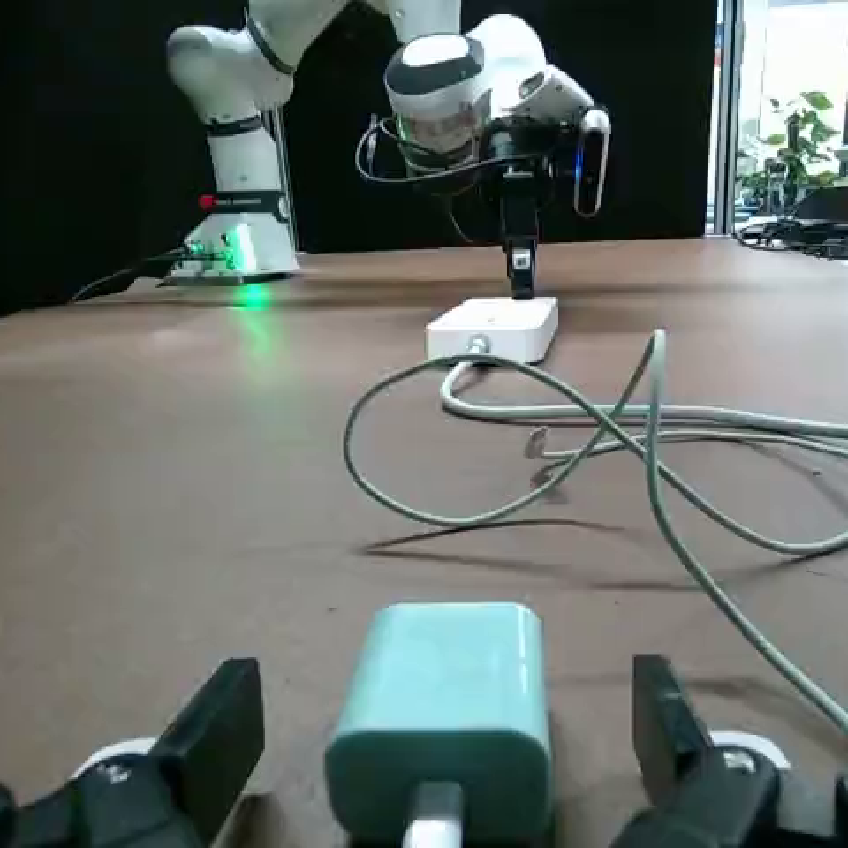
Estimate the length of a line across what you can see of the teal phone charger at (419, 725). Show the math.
True size ≈ 4.1 cm
Edges: (336, 725), (550, 725)
Size in the image = 550 − 336 = 214 px
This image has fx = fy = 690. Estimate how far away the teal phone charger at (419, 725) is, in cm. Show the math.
Distance = focal length × true size / size in the image = 690 × 4.1 / 214 = 13.2 cm
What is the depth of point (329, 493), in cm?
29.7
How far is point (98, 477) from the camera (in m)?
0.32
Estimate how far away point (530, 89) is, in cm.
65.5
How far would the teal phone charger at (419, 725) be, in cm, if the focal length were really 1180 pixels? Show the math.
Distance = focal length × true size / size in the image = 1180 × 4.1 / 214 = 22.6 cm
